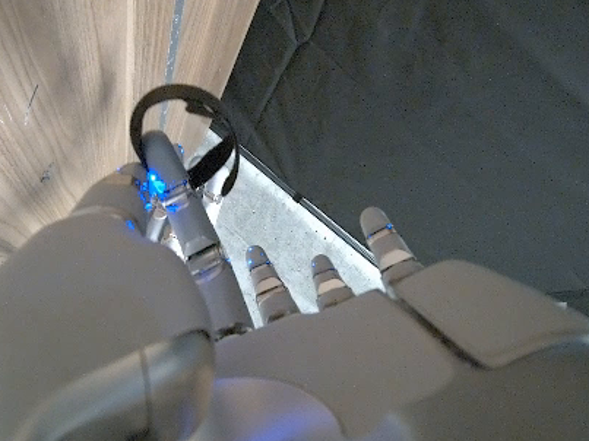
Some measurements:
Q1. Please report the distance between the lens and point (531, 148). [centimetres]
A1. about 61.0 centimetres

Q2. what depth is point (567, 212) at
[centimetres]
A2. about 65.7 centimetres

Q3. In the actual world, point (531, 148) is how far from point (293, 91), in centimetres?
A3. about 44.3 centimetres

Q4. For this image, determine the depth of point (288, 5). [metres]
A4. about 0.633 metres

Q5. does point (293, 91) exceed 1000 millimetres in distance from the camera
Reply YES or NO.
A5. NO

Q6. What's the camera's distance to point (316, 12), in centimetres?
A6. about 61.9 centimetres

